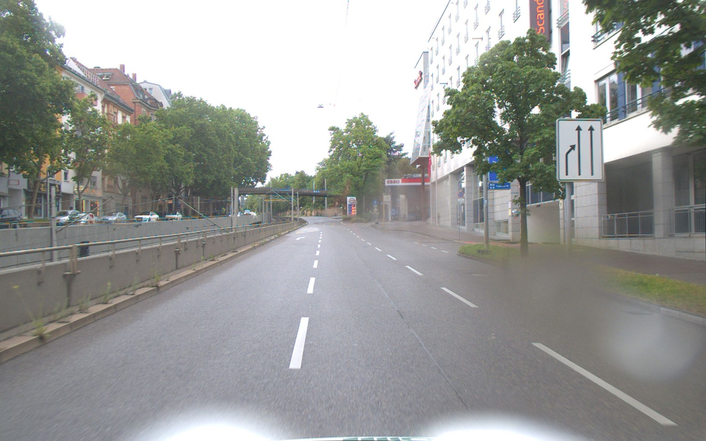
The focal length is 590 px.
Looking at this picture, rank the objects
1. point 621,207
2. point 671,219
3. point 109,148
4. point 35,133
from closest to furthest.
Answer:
point 671,219 → point 621,207 → point 35,133 → point 109,148

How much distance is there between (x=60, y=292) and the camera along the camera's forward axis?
8544 millimetres

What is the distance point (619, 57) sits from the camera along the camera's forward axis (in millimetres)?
10301

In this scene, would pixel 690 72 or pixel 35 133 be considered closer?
pixel 690 72

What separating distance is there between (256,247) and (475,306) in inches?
747

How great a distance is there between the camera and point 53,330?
7.11 meters

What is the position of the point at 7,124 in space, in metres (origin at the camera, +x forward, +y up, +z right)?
(45.59, 6.74, -26.97)

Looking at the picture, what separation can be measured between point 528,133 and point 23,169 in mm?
48499

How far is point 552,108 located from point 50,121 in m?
37.1

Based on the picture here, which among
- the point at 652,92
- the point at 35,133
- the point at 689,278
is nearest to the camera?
the point at 652,92

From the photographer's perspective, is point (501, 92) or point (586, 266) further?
point (501, 92)

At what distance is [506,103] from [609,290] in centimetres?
1022

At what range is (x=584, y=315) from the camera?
9.37 m

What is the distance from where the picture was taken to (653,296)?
10895mm

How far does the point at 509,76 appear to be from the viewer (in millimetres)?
18789

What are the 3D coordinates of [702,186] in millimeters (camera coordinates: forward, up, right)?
(22682, 1122, 13114)

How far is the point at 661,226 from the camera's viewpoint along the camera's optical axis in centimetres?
2122

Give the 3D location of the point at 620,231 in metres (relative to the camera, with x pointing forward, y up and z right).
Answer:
(27.85, -0.65, 12.30)

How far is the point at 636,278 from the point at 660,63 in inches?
191

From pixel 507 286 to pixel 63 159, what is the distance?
6149 cm

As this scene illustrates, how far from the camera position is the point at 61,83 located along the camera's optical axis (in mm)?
42426

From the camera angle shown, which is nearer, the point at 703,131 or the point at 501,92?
the point at 703,131

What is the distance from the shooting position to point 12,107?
44.8 meters
